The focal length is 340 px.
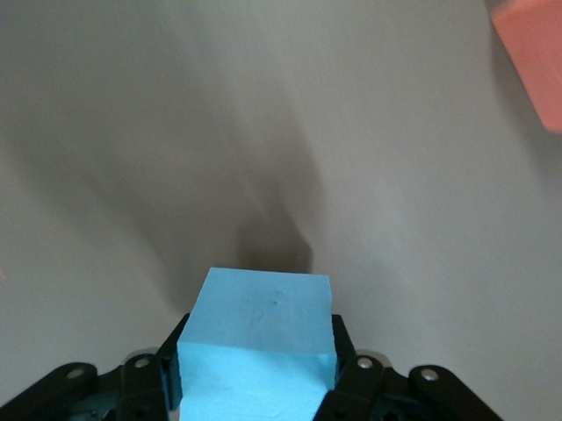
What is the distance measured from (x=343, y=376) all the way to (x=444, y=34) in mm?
151

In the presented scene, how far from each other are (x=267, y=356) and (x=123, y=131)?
0.125m

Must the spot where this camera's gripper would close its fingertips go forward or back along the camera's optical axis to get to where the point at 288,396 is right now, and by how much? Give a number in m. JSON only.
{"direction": "back", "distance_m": 0.040}

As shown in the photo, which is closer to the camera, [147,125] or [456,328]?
[147,125]

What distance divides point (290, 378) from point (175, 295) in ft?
0.320

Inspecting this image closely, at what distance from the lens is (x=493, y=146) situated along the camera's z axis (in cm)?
16.9

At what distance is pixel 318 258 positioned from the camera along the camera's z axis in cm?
18.9

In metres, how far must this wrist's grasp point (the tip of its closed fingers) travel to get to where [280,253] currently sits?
0.047

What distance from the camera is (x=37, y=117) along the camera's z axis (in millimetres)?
164

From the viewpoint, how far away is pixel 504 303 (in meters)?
0.200

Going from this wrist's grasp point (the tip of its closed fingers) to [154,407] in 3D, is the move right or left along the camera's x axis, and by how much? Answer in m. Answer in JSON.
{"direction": "left", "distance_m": 0.022}

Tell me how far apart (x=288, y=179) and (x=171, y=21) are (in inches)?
3.52

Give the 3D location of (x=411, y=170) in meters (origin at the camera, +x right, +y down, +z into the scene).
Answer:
(0.065, -0.022, 0.173)

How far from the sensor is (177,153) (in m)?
0.169

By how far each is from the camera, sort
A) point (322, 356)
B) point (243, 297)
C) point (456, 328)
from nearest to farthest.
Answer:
point (322, 356) < point (243, 297) < point (456, 328)

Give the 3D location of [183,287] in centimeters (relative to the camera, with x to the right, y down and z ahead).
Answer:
(-5.7, 4.1, 19.2)

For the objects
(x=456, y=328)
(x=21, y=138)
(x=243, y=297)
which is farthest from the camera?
(x=456, y=328)

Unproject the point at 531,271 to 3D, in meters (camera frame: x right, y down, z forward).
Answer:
(0.142, 0.033, 0.193)

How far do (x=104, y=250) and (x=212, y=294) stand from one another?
0.081 meters

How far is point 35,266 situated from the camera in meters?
0.189

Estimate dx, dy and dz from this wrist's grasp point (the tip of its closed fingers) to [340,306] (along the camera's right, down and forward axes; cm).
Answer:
(4.3, -0.8, 3.5)

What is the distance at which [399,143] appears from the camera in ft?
0.554

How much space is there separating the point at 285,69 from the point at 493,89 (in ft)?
0.325

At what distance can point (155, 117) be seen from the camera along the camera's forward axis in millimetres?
164

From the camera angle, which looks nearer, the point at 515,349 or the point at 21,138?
the point at 21,138

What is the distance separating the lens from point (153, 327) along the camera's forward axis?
201 millimetres

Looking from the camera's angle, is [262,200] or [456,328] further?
[456,328]
